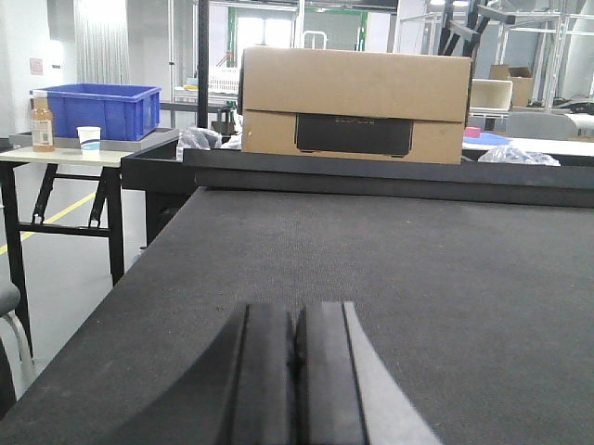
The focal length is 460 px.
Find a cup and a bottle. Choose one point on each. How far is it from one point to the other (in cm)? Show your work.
Cup: at (89, 138), depth ~ 138.4 cm
Bottle: at (42, 121), depth ~ 141.5 cm
Difference in the image plane ~ 16.7 cm
Depth difference = 141.5 - 138.4 = 3.1 cm
Straight-line distance = sqrt(difference in the image plane**2 + depth difference**2) = sqrt(16.7**2 + 3.1**2) = 17.0 cm
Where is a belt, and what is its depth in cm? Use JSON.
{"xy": [418, 260], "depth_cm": 62.1}
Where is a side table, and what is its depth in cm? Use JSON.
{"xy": [56, 156], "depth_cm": 138.4}
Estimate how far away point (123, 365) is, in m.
0.377
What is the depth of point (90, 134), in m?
1.384
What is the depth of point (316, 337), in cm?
9.4
